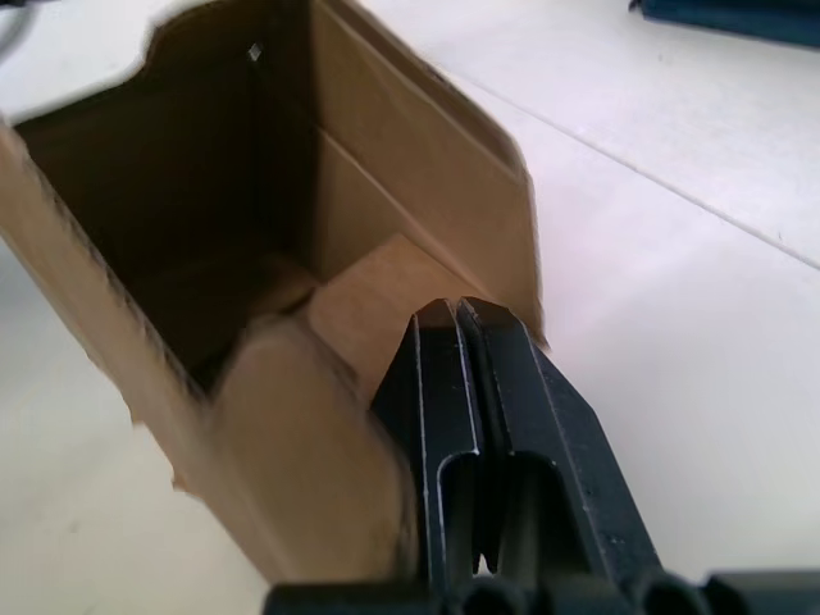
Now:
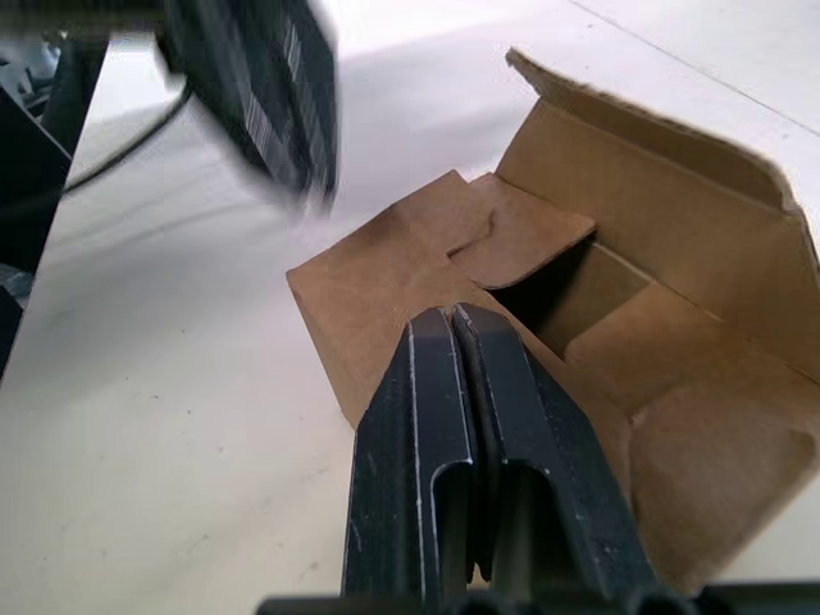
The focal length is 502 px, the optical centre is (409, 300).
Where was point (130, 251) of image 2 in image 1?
out of view
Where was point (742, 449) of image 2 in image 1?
[386, 321]
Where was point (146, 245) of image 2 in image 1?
out of view
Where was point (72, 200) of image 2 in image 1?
out of view
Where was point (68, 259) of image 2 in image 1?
out of view
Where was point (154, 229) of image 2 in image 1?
out of view
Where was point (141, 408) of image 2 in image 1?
out of view
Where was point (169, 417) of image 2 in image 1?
out of view
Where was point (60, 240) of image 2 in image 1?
out of view
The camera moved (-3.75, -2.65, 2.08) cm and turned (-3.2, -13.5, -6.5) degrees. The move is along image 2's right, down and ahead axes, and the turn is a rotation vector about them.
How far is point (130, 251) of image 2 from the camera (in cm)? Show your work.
Match in image 1: out of view, so can't triangulate
Depth by eye ≈ 24.5 cm
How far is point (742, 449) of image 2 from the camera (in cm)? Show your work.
Match in image 1: (386, 321)
Lens distortion: small
Corrected for the turn = (386, 321) rotated by (3.2, 13.5, 6.5) degrees = (505, 297)
Shift in x = 505 − 742 = -237 px
Pixels from centre = 505 − 409 = 96 px
Depth = (focal length × move right − pixels from centre × move ahead) / shift = (502 × (-3.75) − 96 × 2.08) / (-237) = (-1882.5 − 199.68) / (-237) = -2082.18 / (-237) = 8.8 cm
